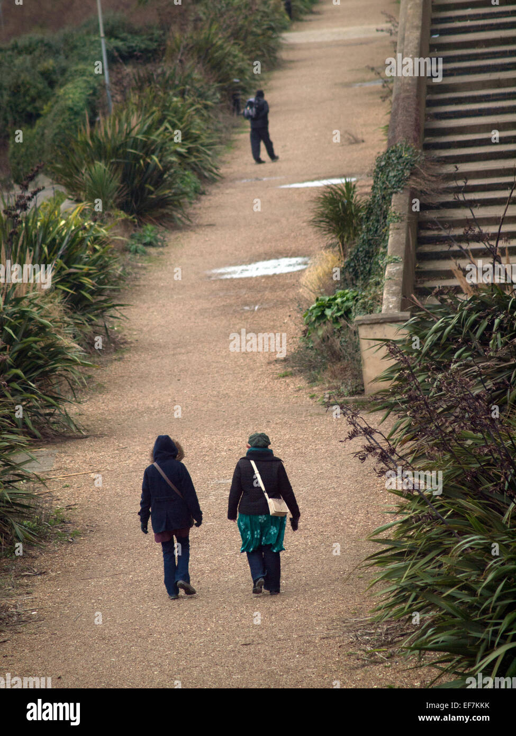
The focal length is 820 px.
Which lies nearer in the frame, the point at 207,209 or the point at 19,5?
the point at 207,209

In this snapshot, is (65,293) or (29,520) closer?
(29,520)

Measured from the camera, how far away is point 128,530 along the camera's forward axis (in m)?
7.06

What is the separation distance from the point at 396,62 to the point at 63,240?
19.6ft

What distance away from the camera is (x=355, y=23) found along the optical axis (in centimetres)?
3338

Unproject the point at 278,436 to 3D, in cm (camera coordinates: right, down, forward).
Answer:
(21, 72, 871)

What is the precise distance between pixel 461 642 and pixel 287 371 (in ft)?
22.5

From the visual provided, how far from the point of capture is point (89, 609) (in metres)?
5.77

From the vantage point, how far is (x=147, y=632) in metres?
5.31

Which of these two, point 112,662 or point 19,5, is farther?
point 19,5

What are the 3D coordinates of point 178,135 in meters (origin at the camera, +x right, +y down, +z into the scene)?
(-1.80, -5.24, 18.50)

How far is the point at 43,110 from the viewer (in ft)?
92.7

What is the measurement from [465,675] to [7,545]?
4013mm

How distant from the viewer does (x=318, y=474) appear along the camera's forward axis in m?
7.73

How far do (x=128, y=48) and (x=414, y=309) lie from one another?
22.3 metres

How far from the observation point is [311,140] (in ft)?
68.2

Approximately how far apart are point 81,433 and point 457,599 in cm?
575

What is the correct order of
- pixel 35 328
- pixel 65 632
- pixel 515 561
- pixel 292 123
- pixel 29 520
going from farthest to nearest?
pixel 292 123 → pixel 35 328 → pixel 29 520 → pixel 65 632 → pixel 515 561

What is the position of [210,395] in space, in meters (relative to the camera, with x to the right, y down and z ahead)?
(-0.59, 0.35, 10.23)

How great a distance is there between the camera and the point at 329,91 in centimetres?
2416

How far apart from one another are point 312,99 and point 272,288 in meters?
12.1

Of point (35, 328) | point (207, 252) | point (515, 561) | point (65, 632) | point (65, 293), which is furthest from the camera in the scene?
point (207, 252)

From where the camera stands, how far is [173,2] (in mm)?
29359
